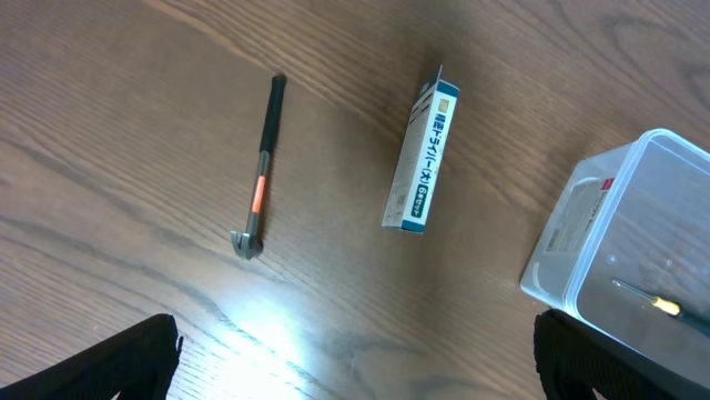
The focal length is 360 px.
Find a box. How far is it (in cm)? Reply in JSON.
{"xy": [435, 105], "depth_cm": 31.1}
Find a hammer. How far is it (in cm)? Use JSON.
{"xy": [247, 245], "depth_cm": 31.0}
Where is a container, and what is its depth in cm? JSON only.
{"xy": [627, 229], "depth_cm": 40.4}
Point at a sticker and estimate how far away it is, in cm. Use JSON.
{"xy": [585, 201], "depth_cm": 34.6}
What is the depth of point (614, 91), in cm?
41.6
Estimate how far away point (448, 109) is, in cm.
31.2
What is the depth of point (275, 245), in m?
0.36
